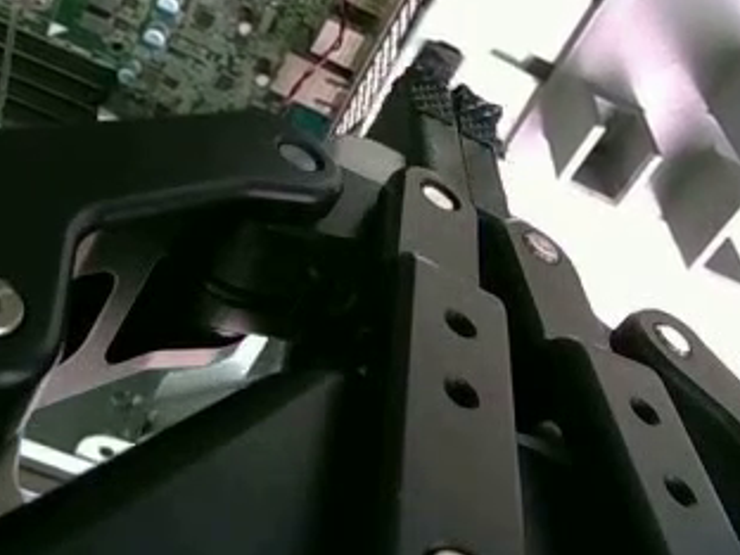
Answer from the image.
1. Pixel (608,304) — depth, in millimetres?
The camera is 450 millimetres from pixel (608,304).
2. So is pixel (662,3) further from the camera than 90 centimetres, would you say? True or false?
false
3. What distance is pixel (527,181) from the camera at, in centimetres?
40.9 centimetres.
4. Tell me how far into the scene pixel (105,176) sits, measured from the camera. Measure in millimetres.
Its depth is about 93 millimetres.
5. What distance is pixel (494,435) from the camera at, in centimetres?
Close to 8.2 centimetres.
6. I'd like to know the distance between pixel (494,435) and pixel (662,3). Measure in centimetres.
The distance is about 31.5 centimetres.
